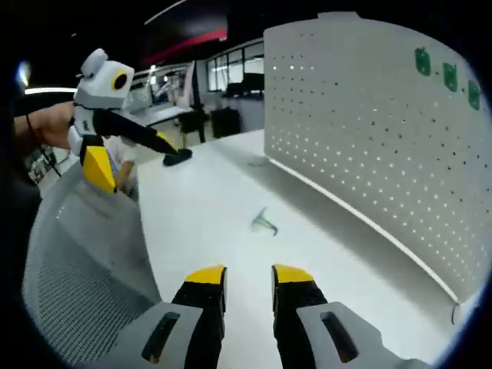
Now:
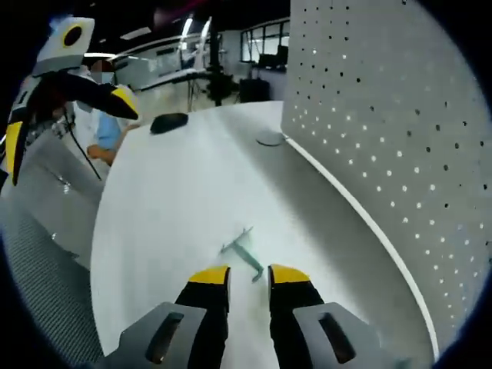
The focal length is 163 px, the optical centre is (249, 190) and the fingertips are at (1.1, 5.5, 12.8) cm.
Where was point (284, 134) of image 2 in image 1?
[268, 156]
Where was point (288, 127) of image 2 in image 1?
[270, 151]
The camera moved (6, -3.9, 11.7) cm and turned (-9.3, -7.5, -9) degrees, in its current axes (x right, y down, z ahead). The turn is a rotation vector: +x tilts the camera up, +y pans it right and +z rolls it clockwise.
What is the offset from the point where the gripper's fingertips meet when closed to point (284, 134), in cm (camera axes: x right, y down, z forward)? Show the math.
In image 1: (268, 156)
Lens distortion: too large to triangulate
Depth ≈ 29.9 cm
Right of the camera ≈ 6.9 cm
Down from the camera ≈ -10.9 cm
From the fingertips = (right, down, depth) - fingertips = (6.9, -10.9, 29.9) - (1.1, 5.5, 12.8) = (5.8, -16.4, 17.1) cm
Between the fingers? no
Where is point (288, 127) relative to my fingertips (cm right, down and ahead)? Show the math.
In image 1: (270, 151)
Lens distortion: too large to triangulate
Depth ≈ 27.9 cm
Right of the camera ≈ 7.3 cm
Down from the camera ≈ -11.5 cm
From the fingertips = (right, down, depth) - fingertips = (7.3, -11.5, 27.9) - (1.1, 5.5, 12.8) = (6.2, -17.0, 15.1) cm
Between the fingers? no
